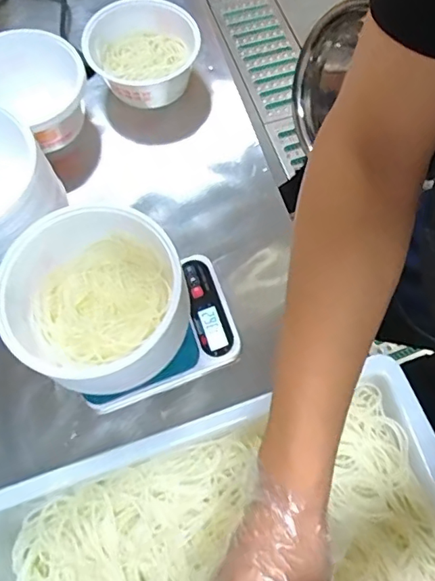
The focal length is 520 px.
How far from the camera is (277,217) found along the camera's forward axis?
2.425 ft

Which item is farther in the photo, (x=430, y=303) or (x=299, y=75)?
(x=299, y=75)

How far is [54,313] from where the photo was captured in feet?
1.691

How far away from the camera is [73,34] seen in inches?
32.16

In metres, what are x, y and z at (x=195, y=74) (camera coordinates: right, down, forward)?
(-0.034, -0.339, 0.784)

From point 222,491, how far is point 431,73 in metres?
0.413

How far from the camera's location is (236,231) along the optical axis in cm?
71.3

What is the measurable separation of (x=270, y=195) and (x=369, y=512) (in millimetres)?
415

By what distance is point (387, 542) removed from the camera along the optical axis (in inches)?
19.70

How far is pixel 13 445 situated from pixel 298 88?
666 millimetres

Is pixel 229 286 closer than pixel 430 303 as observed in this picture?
No

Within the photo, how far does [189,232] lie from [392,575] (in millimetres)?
442

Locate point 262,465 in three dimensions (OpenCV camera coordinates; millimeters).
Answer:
(36, 128, 401)

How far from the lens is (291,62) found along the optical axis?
1686mm

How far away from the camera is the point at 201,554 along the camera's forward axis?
482mm

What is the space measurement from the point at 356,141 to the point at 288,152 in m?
1.331

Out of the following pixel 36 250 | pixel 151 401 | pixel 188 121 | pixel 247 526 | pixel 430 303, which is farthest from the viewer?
pixel 188 121

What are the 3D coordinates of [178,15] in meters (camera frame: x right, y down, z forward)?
(-0.057, -0.412, 0.742)

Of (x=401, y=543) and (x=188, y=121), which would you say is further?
(x=188, y=121)

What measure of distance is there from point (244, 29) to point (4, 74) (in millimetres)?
1231

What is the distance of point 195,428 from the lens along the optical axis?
20.96 inches

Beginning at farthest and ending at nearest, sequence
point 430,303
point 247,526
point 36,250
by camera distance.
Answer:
point 36,250 → point 430,303 → point 247,526

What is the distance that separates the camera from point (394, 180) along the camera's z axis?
1.053 ft
